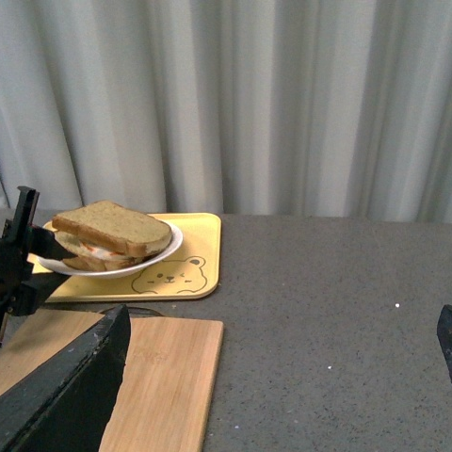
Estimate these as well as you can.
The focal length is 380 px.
- Going 600 millimeters along the direction the fingers point: short of the plate near [51, 264] still?
= Nope
- Quick one: lateral offset from the jaws to the plate near [51, 264]? Answer in millimeters. Number only. Count right as positive.
= -251
